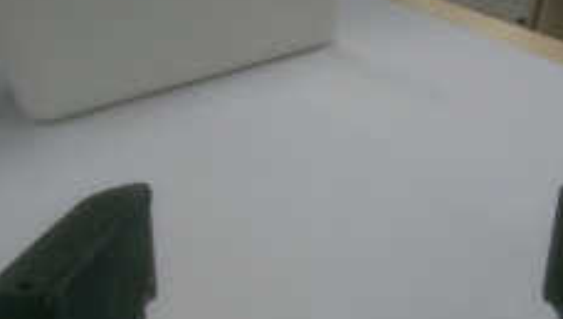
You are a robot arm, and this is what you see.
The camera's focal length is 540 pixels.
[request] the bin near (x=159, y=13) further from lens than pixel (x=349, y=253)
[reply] yes
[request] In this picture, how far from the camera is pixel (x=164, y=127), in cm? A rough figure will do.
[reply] 37 cm
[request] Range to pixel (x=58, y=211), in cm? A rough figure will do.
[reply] 30 cm
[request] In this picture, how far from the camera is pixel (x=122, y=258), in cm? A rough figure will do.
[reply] 8 cm
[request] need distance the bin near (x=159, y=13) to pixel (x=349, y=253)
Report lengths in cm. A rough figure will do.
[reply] 22 cm
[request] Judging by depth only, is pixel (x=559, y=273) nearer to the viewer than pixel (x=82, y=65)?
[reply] yes
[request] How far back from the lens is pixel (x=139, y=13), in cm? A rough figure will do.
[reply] 37 cm
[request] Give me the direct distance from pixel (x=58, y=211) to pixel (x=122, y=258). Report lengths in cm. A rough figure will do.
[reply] 24 cm
